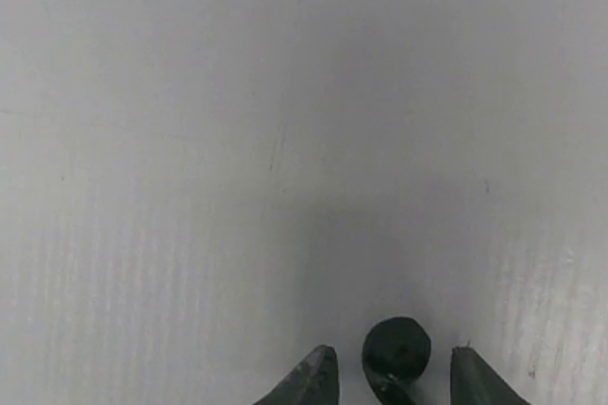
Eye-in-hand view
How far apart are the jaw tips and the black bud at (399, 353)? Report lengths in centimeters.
0.2 cm
